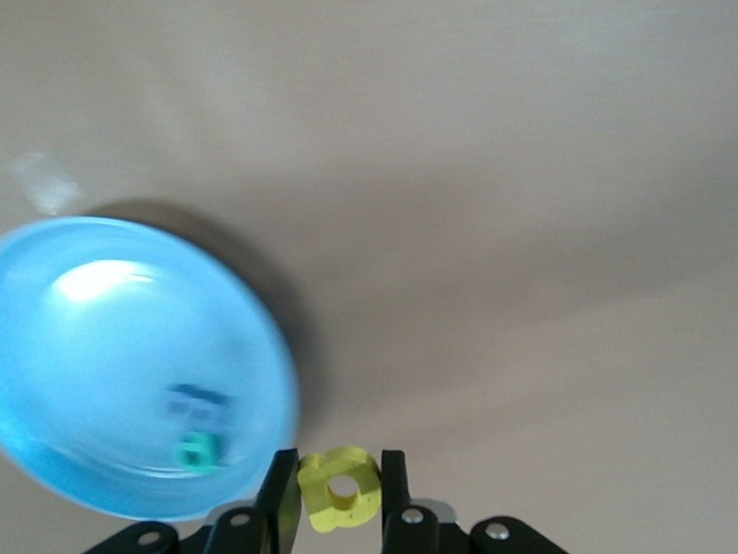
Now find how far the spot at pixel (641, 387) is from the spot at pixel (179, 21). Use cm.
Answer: Approximately 31 cm.
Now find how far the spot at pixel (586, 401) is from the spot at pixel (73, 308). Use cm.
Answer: Approximately 30 cm.
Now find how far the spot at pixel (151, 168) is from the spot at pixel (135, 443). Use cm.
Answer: Approximately 18 cm.
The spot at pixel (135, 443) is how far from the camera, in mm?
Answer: Approximately 315 mm.
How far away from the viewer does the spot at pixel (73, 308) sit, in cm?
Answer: Approximately 29 cm.
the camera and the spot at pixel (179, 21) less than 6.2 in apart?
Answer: No.
